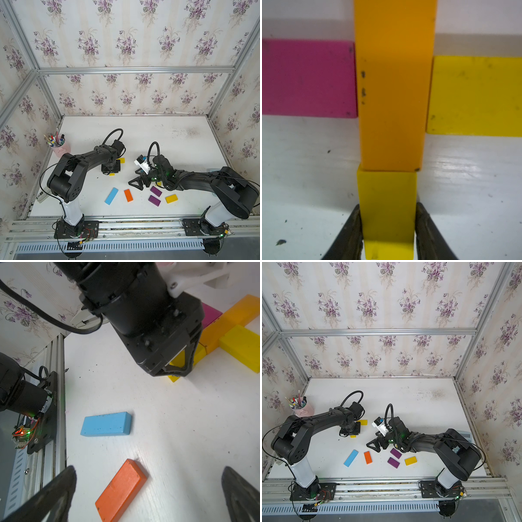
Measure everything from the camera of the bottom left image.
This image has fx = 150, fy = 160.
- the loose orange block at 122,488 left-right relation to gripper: left
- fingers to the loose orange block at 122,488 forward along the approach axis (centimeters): 4
